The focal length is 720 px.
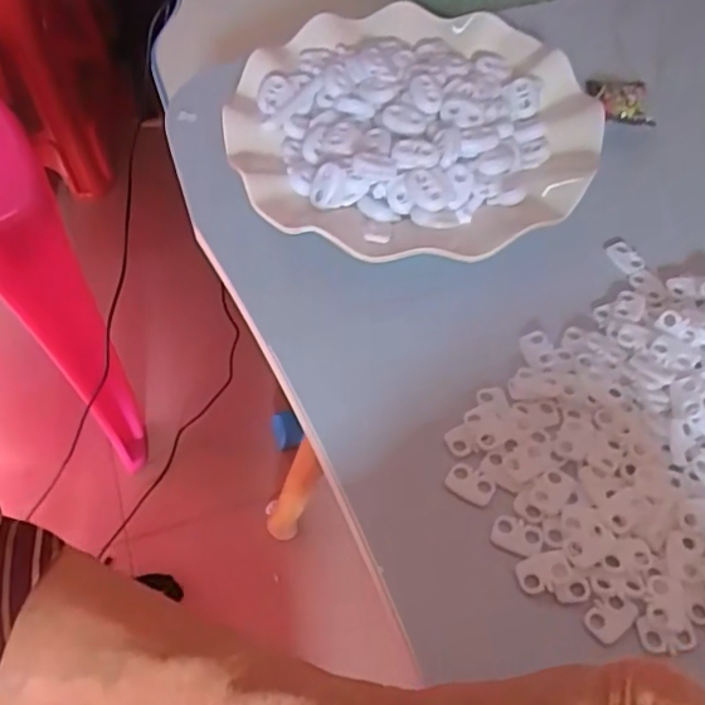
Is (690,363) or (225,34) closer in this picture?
(690,363)

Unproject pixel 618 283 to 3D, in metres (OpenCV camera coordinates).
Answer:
(0.120, -0.031, 0.327)

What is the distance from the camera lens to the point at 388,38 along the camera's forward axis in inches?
15.22

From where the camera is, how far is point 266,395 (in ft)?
3.45

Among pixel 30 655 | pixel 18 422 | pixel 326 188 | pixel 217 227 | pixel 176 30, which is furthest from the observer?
pixel 18 422

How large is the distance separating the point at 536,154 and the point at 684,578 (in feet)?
0.66

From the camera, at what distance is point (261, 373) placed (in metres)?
1.02

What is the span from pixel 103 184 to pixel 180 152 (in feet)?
4.01

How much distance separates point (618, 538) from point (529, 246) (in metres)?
0.13

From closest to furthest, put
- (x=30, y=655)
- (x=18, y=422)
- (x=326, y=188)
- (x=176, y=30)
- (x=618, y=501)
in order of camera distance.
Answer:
(x=30, y=655) < (x=618, y=501) < (x=326, y=188) < (x=176, y=30) < (x=18, y=422)

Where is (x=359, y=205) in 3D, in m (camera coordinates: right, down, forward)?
(0.003, -0.068, 0.333)

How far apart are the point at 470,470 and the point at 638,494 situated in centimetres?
6.1

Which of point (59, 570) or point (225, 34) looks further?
point (225, 34)

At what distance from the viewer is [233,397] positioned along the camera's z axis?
1061mm

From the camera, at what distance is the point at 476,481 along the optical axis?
273 mm

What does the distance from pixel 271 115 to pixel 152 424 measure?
861mm

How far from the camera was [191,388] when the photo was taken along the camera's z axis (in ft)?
3.61

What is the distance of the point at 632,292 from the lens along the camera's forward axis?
319mm

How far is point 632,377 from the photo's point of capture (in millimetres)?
290

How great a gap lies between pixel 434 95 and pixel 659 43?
0.521ft

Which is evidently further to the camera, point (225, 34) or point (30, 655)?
point (225, 34)

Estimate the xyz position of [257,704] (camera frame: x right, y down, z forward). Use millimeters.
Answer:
(-27, 98, 201)

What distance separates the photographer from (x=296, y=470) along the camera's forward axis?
813mm
